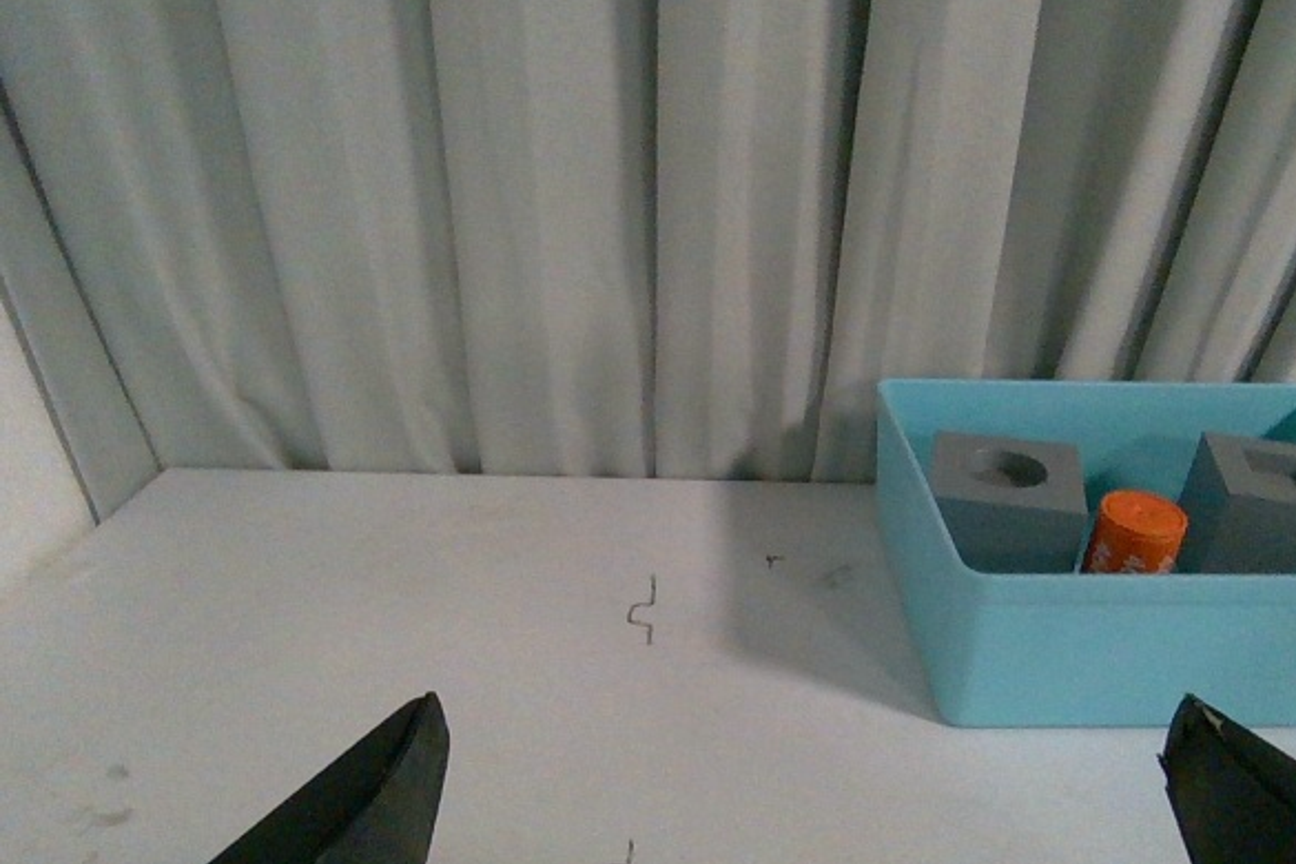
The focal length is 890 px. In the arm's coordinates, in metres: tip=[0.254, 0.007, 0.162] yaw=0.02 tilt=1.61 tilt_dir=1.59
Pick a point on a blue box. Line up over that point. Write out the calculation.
Blue box: at (1022, 650)
Spot straight below the gripper: below the image
Gap right in the image: about 0.151 m
Gap up in the image: about 0.267 m
Image right, in the arm's axes = (cos(yaw), sin(yaw)) = (cos(0.02), sin(0.02)) = (1.000, 0.020)
Image up, in the arm's axes = (-sin(yaw), cos(yaw)) = (-0.020, 1.000)
Move = gap right * image right + gap up * image up = 0.151 * (1.000, 0.020) + 0.267 * (-0.020, 1.000) = (0.146, 0.270) m
Target = tip + move = (0.254, 0.007) + (0.146, 0.270) = (0.400, 0.277) m
Length of the move = sqrt(0.146^2 + 0.270^2) = 0.307 m
Already lined up (within 0.02 m)? 0.307 >= 0.02, so no
